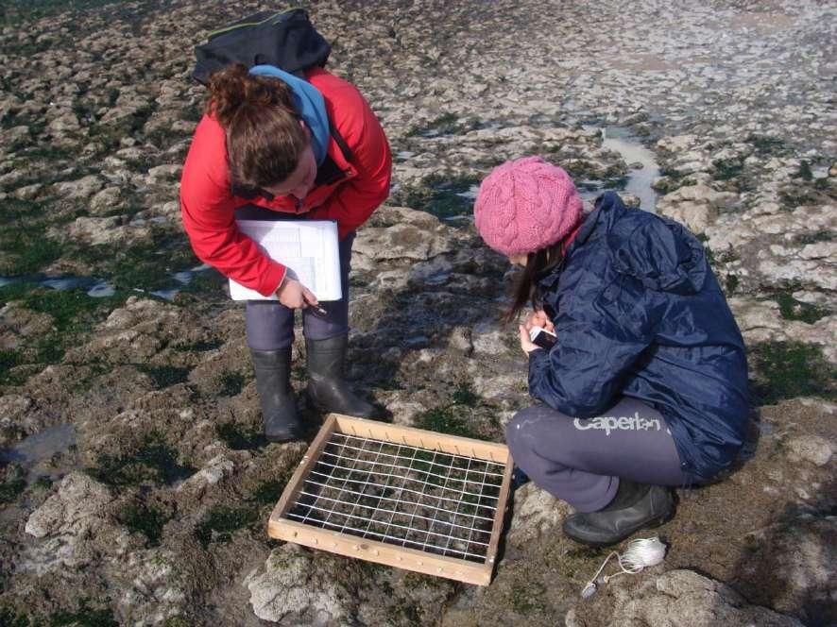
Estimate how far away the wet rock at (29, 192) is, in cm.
683.6
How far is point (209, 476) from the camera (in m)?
3.45
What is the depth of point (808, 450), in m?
3.24
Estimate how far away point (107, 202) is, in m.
6.64
